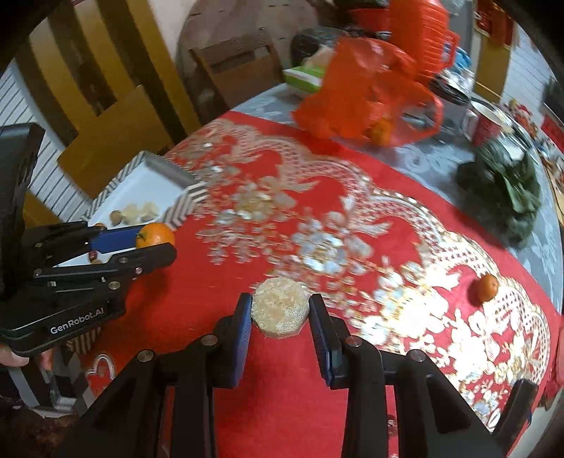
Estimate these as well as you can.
<question>What depth does the camera see the spot at pixel [183, 171] at? (in cm)</question>
<answer>Roughly 28.8 cm.</answer>
<question>In terms of distance to the camera, which is greater: the spot at pixel [219, 148] or the spot at pixel [247, 364]?</question>
<answer>The spot at pixel [219, 148].</answer>
<question>Check whether the distance from the camera to the spot at pixel [433, 99] exceeds 10 cm.</question>
<answer>Yes.</answer>
<question>How far does the spot at pixel [300, 223] sit from the spot at pixel [183, 171]? (in cm)</question>
<answer>Roughly 19.1 cm.</answer>
<question>From where this photo was taken, how far away is the spot at pixel [416, 93]? (in cm)</question>
<answer>Roughly 18.9 cm.</answer>
